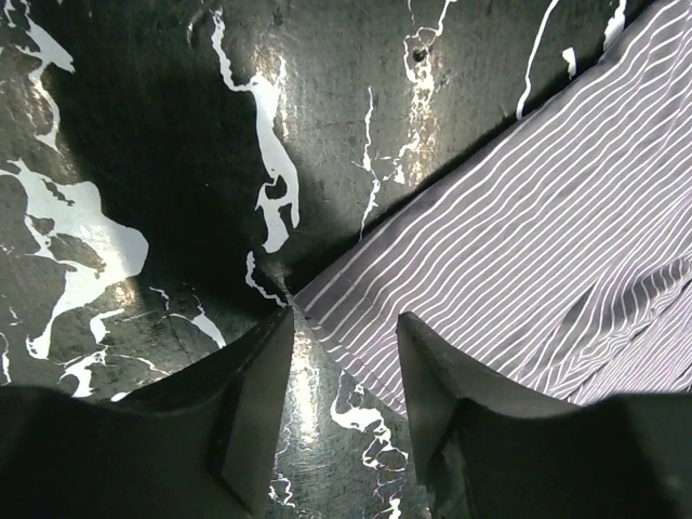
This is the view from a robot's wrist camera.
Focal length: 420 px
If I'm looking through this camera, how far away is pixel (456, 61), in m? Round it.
That's 0.13 meters.
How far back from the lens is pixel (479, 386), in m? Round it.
Approximately 0.08 meters.
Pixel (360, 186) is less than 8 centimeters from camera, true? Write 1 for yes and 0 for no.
0
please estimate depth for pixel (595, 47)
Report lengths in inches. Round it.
The depth is 6 inches.
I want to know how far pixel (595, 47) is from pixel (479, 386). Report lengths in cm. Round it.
About 14 centimeters.
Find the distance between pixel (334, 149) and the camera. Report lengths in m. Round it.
Roughly 0.13 meters.
